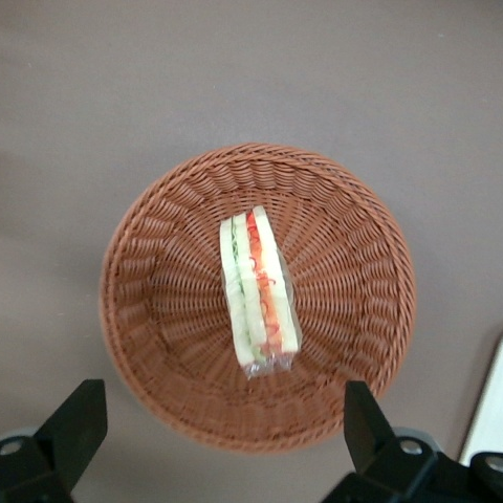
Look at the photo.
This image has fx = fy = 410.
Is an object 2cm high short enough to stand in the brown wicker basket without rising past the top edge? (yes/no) Yes
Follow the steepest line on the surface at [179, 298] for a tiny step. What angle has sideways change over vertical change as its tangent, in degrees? 85 deg
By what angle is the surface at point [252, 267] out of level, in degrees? 42 deg
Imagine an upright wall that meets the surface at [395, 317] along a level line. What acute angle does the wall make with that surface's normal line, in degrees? 67 deg
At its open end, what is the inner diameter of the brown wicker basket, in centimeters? 27cm
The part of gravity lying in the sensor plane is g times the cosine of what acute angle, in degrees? 85 deg
